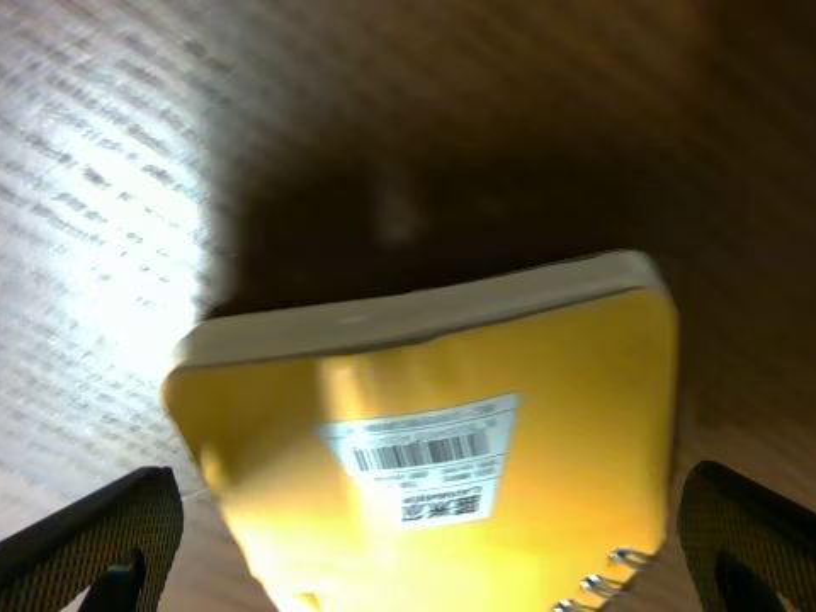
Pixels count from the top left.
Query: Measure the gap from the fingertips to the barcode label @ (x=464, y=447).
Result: 0.018 meters
